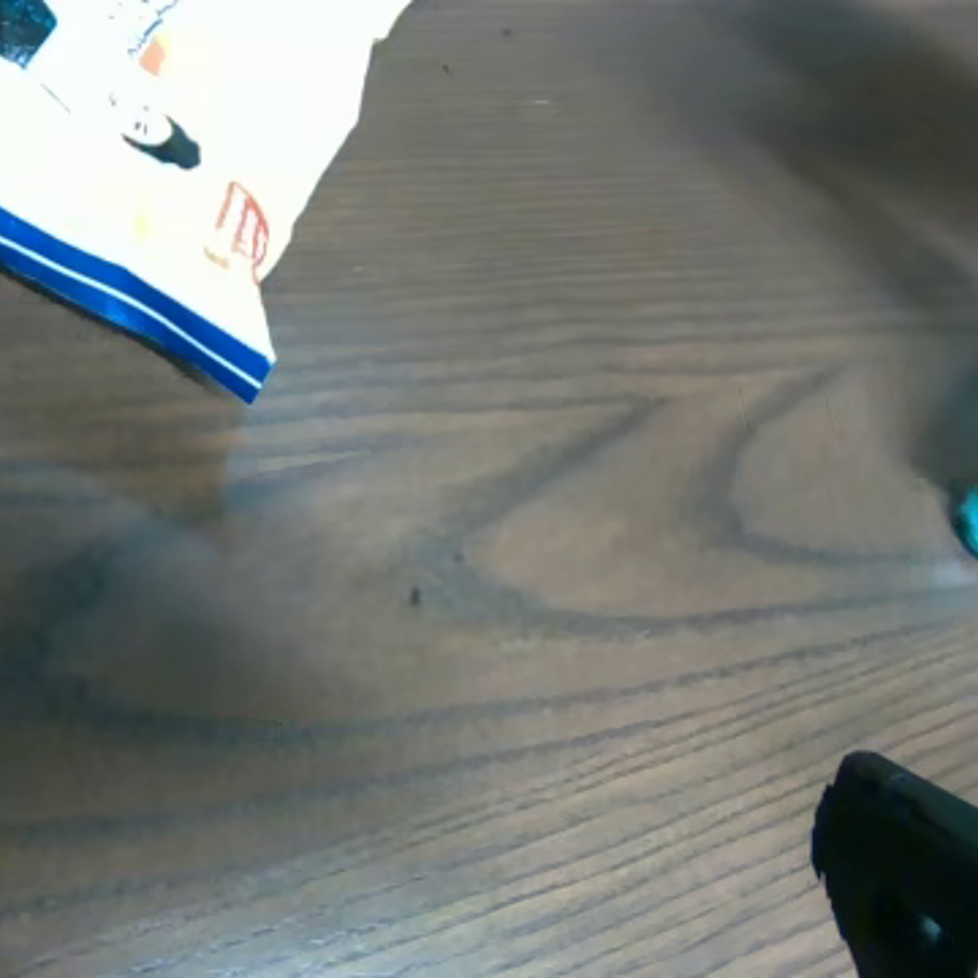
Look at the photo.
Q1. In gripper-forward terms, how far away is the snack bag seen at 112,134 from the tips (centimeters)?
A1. About 13 centimeters

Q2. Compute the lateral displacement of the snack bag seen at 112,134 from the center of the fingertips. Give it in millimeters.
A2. Left 60 millimeters

